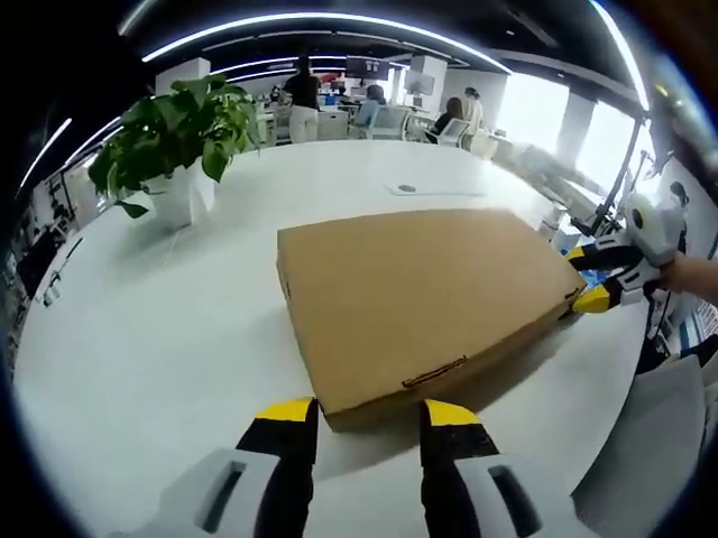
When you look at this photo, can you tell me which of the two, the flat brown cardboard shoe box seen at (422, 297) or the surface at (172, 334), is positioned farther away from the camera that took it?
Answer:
The surface at (172, 334)
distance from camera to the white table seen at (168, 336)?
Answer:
200mm
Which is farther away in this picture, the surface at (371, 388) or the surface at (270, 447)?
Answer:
The surface at (371, 388)
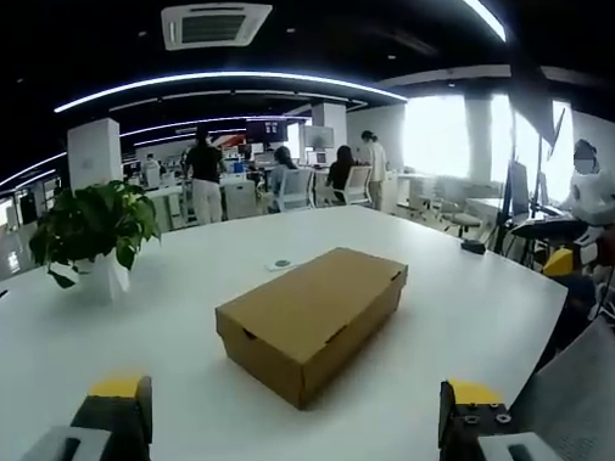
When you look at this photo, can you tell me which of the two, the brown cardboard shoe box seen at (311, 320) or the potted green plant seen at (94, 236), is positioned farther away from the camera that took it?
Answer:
The potted green plant
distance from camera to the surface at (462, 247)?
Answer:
784mm
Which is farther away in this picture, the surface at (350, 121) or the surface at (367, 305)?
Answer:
The surface at (350, 121)
